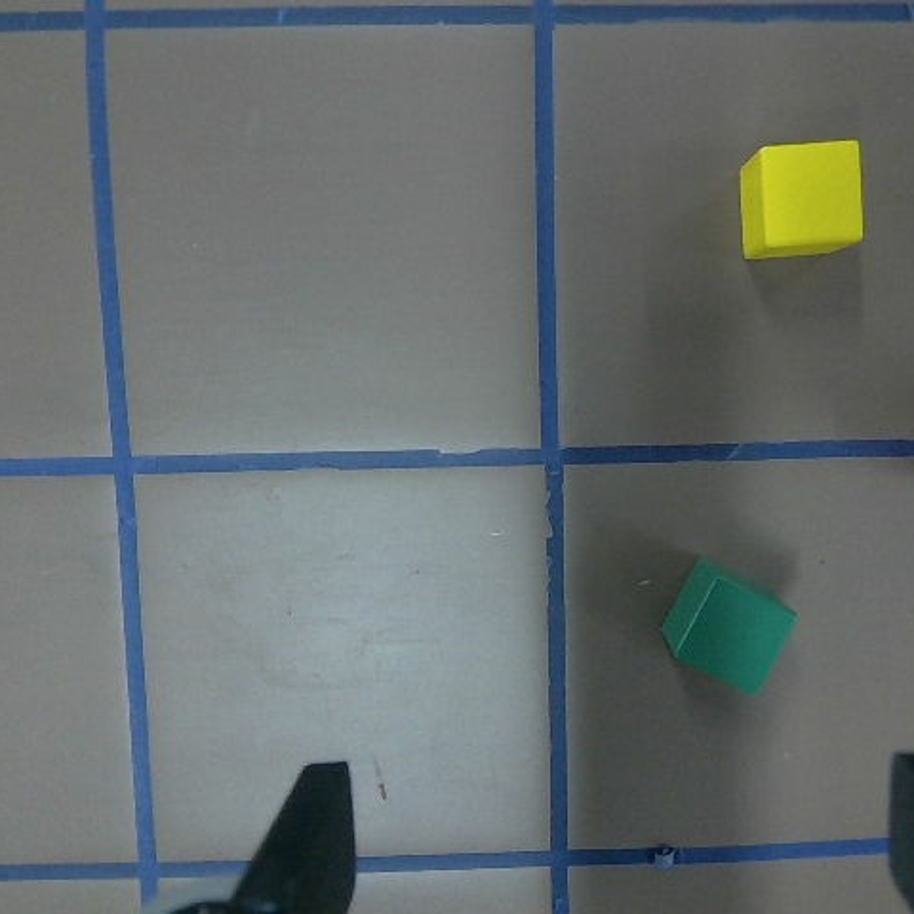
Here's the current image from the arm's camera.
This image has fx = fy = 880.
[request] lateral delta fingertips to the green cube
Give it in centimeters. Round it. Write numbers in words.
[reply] right by eight centimetres
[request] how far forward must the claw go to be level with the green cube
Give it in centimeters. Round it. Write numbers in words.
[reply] twenty-nine centimetres
